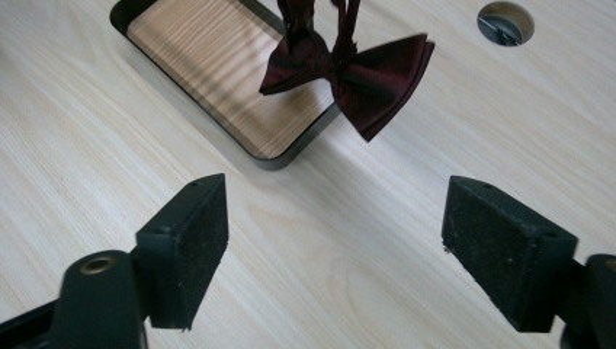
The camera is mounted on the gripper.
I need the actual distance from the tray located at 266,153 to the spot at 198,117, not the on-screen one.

They're about 71mm apart.

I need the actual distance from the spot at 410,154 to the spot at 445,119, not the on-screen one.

They're about 43mm apart.

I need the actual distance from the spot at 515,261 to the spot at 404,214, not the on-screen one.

They're about 169mm apart.

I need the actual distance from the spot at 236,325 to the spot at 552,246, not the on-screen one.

They're about 206mm apart.

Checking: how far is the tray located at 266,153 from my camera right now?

Roughly 247mm from the viewpoint.

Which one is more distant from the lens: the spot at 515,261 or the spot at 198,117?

The spot at 198,117.

